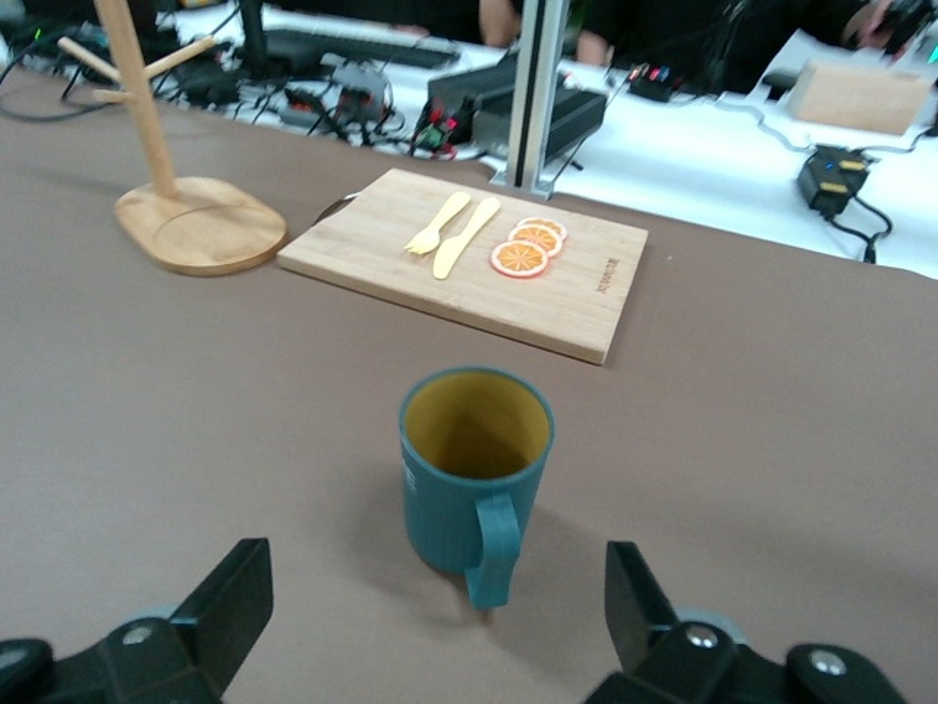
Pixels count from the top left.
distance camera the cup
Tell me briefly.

Approximately 339 mm.

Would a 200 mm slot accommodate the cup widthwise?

Yes

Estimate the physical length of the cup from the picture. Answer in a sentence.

It's about 119 mm long.

